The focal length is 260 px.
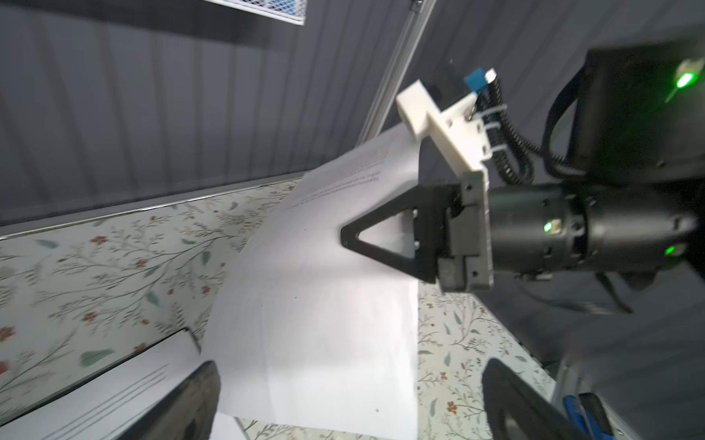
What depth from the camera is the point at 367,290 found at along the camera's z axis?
0.214 m

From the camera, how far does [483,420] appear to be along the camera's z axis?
452mm

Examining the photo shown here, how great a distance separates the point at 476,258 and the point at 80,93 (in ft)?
1.733

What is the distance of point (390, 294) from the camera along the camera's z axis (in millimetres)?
209

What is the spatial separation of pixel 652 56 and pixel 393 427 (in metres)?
0.249

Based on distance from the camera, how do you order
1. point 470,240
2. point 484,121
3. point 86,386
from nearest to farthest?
point 470,240, point 484,121, point 86,386

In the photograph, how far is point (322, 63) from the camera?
579mm

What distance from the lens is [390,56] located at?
0.698 meters

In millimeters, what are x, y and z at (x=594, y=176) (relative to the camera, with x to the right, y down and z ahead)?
(139, -23, 154)

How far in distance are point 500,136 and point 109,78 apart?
50.3 cm

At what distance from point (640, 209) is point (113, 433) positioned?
1.627ft

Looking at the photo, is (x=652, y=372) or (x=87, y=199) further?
(x=652, y=372)

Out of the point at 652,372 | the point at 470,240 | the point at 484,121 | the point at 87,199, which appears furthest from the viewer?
the point at 652,372

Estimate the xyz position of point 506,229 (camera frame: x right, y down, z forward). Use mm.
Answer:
(98, 5, 170)

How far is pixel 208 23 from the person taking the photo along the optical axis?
405 mm

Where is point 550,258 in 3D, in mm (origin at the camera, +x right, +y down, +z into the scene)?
(123, 23, 167)

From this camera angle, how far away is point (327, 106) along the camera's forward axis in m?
0.673

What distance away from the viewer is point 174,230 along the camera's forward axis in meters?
0.480

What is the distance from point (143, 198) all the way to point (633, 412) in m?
1.073

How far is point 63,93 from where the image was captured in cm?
35.4

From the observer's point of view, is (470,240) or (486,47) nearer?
(470,240)

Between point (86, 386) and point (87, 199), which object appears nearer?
point (86, 386)
